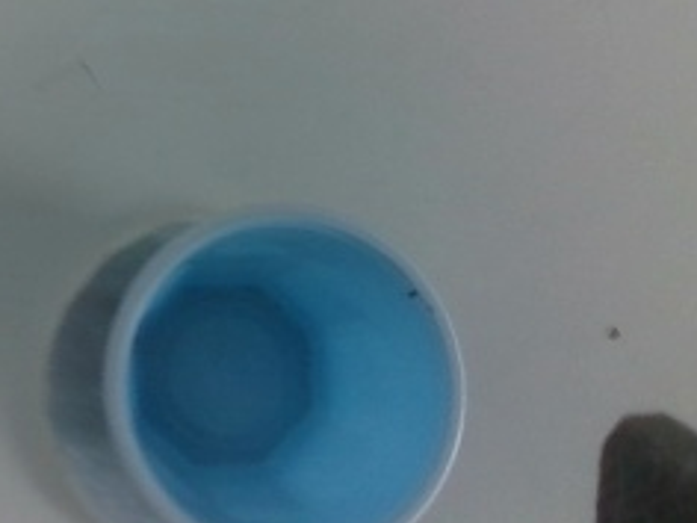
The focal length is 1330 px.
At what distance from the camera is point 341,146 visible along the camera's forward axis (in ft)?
1.171

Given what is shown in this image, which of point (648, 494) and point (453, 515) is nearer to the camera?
point (648, 494)

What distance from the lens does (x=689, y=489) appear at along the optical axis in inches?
4.16

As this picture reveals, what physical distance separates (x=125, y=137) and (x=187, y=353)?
59 millimetres

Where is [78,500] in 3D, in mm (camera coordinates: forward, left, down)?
(324, 66, 59)

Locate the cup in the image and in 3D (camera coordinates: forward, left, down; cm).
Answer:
(252,397), at (33.5, 2.4, 3.4)

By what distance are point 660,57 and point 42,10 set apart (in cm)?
17.0

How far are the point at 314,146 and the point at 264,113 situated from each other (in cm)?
1.6

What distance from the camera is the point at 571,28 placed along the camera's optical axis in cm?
37.7

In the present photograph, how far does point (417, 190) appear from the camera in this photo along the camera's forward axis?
361mm

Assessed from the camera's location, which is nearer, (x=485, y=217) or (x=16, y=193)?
(x=16, y=193)

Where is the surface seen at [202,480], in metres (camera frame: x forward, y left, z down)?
(0.323, 0.035, 0.053)

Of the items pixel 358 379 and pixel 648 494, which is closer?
pixel 648 494

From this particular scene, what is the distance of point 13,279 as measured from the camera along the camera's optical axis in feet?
1.069

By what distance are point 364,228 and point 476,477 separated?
0.070 m

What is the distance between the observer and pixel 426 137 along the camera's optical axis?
0.363m

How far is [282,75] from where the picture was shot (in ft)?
1.165

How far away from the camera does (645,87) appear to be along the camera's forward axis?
14.92 inches
